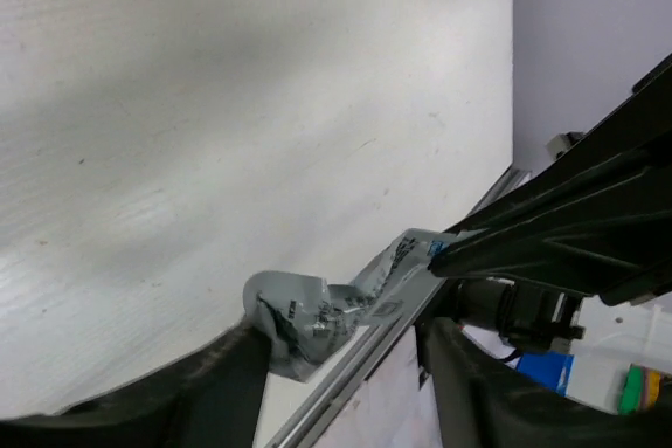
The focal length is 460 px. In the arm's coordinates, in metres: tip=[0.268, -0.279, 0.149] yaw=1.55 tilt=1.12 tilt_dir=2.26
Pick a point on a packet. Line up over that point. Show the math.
Packet: at (306, 312)
Going straight down, the gripper lands at: (126, 272)
Error right in the picture ≈ -0.024 m, after correcting for the viewing angle (in raw pixels, the point is right of the landing spot)
Error up in the picture ≈ 0.012 m, after correcting for the viewing angle (in raw pixels, the point is below the landing spot)
Picture right, in the arm's axes = (cos(yaw), sin(yaw)) = (cos(1.55), sin(1.55)) = (0.021, 1.000)
Picture up, in the arm's axes = (-sin(yaw), cos(yaw)) = (-1.000, 0.021)
Move = error right · picture right + error up · picture up = -0.024 · (0.021, 1.000) + 0.012 · (-1.000, 0.021) = (-0.013, -0.024) m
New position = tip + move = (0.268, -0.279) + (-0.013, -0.024) = (0.255, -0.303) m
Distance to move = √((-0.013)² + (-0.024)²) = 0.027 m
Lined up to begin with (within 0.02 m)? 0.027 ≥ 0.02, so no
